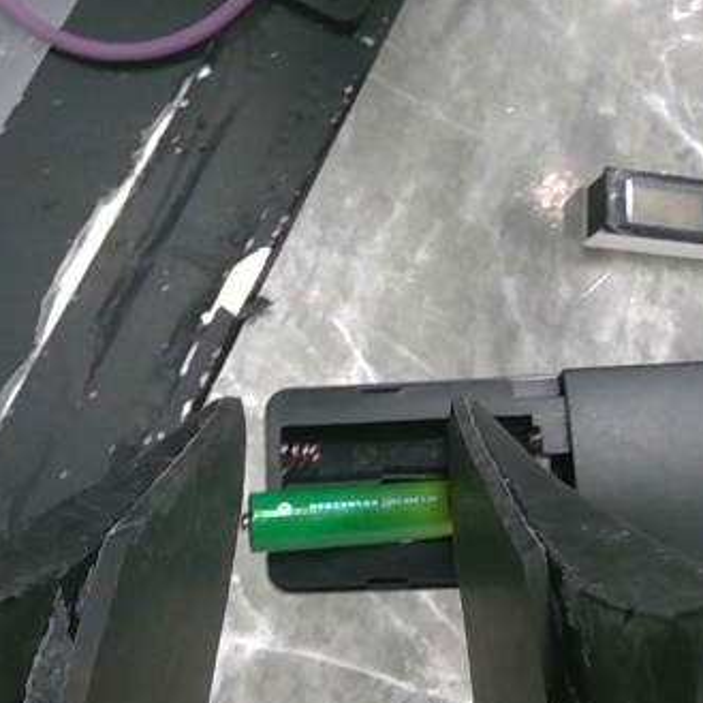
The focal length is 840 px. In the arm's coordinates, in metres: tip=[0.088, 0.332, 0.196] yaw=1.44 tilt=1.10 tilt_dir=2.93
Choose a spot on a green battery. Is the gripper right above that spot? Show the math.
Green battery: at (298, 518)
Where the gripper would land: (338, 427)
Gap right in the picture ≈ -0.008 m
Gap up in the picture ≈ -0.016 m
Picture right, in the arm's axes = (cos(yaw), sin(yaw)) = (cos(1.44), sin(1.44)) = (0.130, 0.991)
Picture up, in the arm's axes = (-sin(yaw), cos(yaw)) = (-0.991, 0.130)
Move = gap right × picture right + gap up × picture up = -0.008 × (0.130, 0.991) + (-0.016) × (-0.991, 0.130) = (0.015, -0.010) m
Goal = tip + move = (0.088, 0.332) + (0.015, -0.010) = (0.103, 0.322) m
Distance to move = √(0.015² + (-0.010)²) = 0.018 m
Lined up (within 0.02 m)? 0.018 < 0.02, so yes
